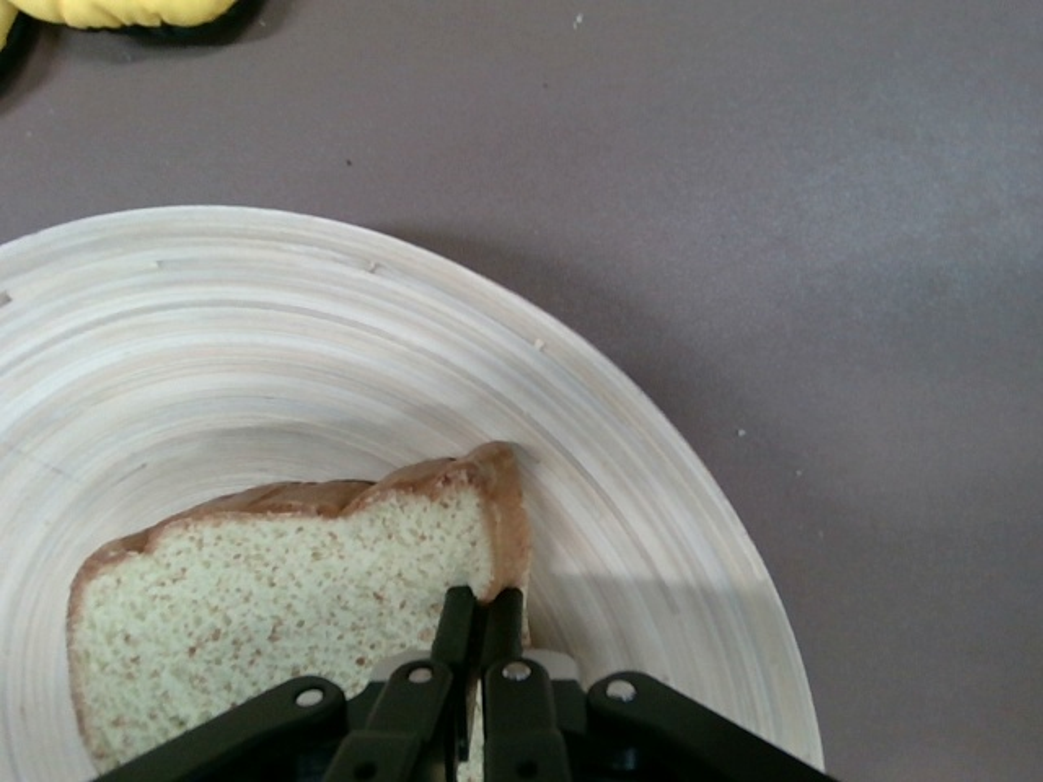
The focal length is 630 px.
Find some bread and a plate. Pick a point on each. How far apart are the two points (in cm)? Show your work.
Bread: pixel (266, 585), depth ≈ 15.8 cm
Plate: pixel (198, 354), depth ≈ 16.4 cm
Gap in the image plane ≈ 6.2 cm
Depth gap = 16.4 - 15.8 = 0.6 cm
Straight-line distance = sqrt(gap in the image plane^2 + depth gap^2) = sqrt(6.2^2 + 0.6^2) = 6.2 cm
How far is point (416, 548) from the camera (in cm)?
15.0
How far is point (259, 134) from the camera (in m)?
0.185
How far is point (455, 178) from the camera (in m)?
0.178
